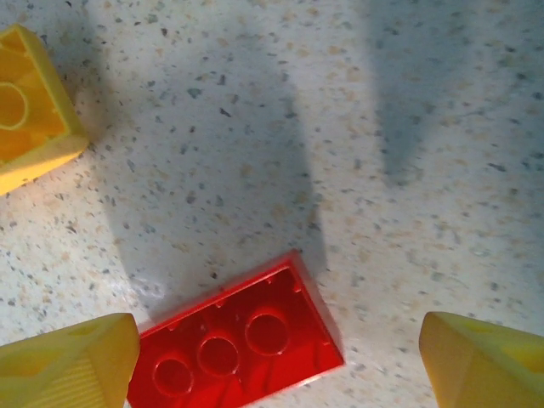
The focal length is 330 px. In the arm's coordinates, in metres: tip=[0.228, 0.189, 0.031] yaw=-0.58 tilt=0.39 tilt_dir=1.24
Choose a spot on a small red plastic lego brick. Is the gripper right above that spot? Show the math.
Small red plastic lego brick: pixel (242, 344)
Going straight down, the gripper lands at: (278, 328)
Error right in the picture ≈ -0.011 m
Error up in the picture ≈ -0.006 m
Picture right, in the arm's axes = (cos(yaw), sin(yaw)) = (cos(-0.58), sin(-0.58)) = (0.836, -0.548)
Picture up, in the arm's axes = (-sin(yaw), cos(yaw)) = (0.548, 0.836)
Move = error right × picture right + error up × picture up = -0.011 × (0.836, -0.548) + (-0.006) × (0.548, 0.836) = (-0.012, 0.001) m
Target = tip + move = (0.228, 0.189) + (-0.012, 0.001) = (0.216, 0.190) m
Length of the move = √((-0.012)² + 0.001²) = 0.012 m
Lined up (within 0.02 m)? 0.012 < 0.02, so yes
